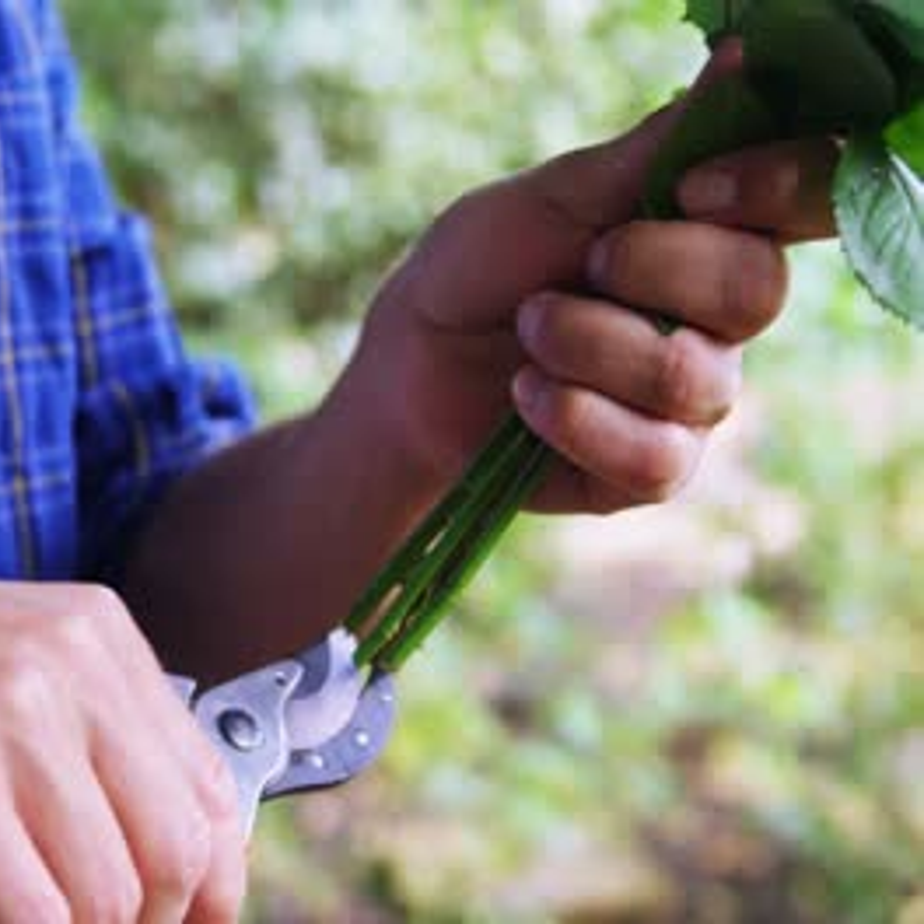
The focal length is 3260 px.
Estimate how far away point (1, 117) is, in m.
1.188
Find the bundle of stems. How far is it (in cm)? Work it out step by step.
Pixel: (446, 547)
Edge pixels: (362, 663), (533, 435)
Size in pixels = √((533 - 362)² + (663 - 435)²) = 285 px
Real size ≈ 8.8 cm
Depth = focal length × real size / size in pixels = 3260 × 8.8 / 285 = 100.7 cm
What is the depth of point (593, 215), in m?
1.015
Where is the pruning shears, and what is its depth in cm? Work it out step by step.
Pixel: (295, 722)
Edge pixels: (215, 743), (393, 694)
Size in pixels = √((393 - 215)² + (743 - 694)²) = 185 px
Real size ≈ 5.4 cm
Depth = focal length × real size / size in pixels = 3260 × 5.4 / 185 = 95.2 cm
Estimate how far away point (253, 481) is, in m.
1.164
